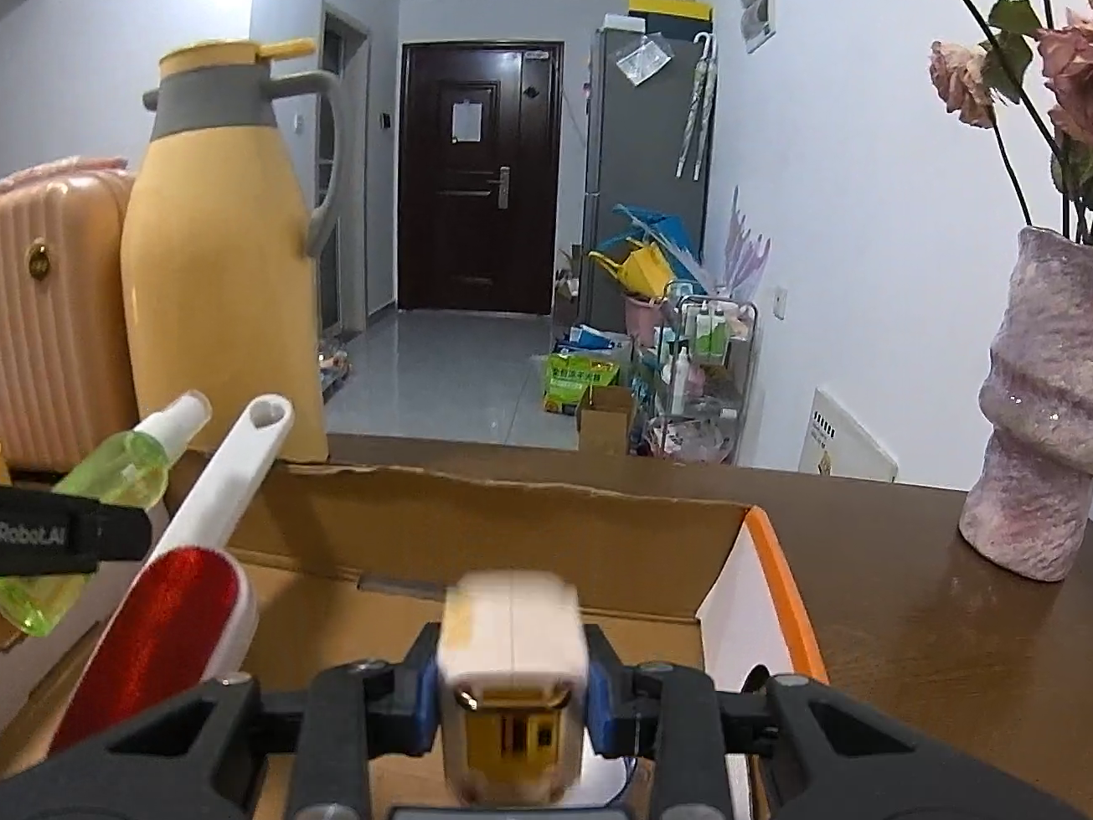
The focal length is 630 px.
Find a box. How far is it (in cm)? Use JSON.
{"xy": [605, 414], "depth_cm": 202.1}
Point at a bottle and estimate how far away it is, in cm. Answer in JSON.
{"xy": [126, 471], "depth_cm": 19.1}
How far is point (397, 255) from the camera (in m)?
4.437
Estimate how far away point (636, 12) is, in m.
2.287
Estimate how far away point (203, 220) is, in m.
0.322
